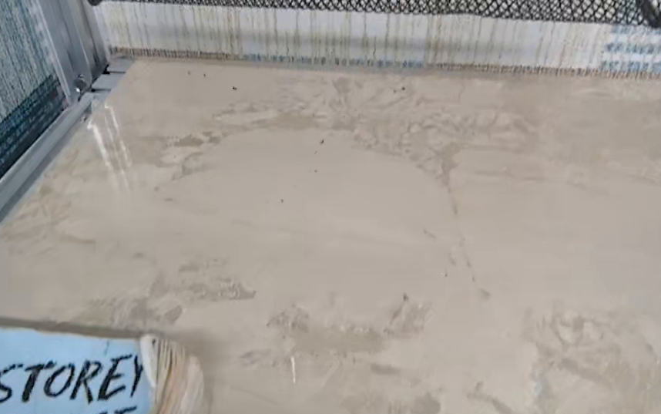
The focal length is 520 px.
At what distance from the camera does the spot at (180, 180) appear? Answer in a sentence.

The depth of the spot at (180, 180) is 0.285 metres.

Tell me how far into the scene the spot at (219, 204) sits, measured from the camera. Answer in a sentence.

The spot at (219, 204) sits 0.270 metres from the camera.

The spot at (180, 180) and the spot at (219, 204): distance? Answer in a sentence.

The segment joining the spot at (180, 180) and the spot at (219, 204) has a length of 0.032 metres.

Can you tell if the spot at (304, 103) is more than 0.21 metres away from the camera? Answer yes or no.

yes

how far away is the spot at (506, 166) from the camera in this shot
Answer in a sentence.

The spot at (506, 166) lies at roughly 0.286 metres from the camera.

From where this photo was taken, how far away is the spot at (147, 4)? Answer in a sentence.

The spot at (147, 4) is at a depth of 0.413 metres.

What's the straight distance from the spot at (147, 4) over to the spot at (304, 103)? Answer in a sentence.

The straight-line distance between the spot at (147, 4) and the spot at (304, 103) is 0.178 metres.

